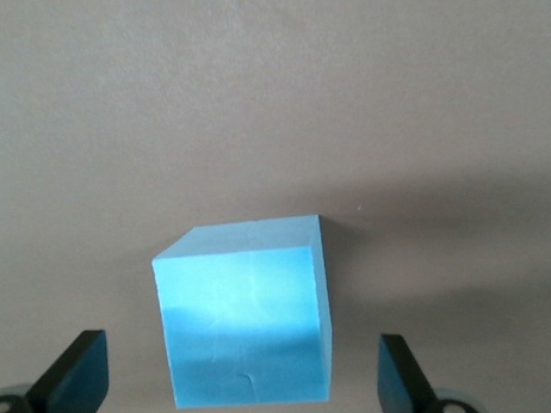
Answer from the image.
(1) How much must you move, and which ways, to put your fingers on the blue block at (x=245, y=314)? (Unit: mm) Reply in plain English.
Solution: Seen from the gripper's frame, the fingertips reach the blue block at (x=245, y=314) by moving 1 mm left, 9 mm up and 4 mm forward.
